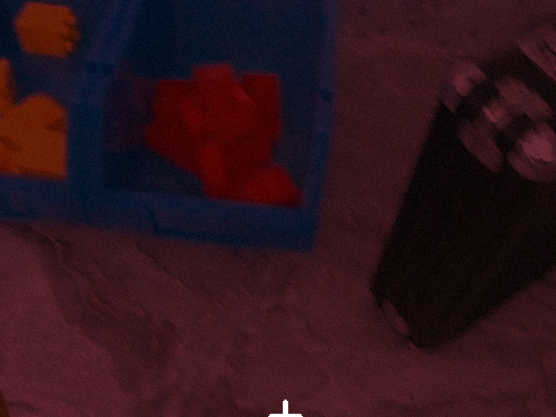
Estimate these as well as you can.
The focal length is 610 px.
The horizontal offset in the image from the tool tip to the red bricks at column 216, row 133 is 0.066 m to the left.
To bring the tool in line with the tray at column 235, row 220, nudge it left.
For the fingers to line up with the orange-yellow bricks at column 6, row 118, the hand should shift 0.230 m to the left.
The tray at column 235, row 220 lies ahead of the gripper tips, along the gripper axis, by 0.280 m.
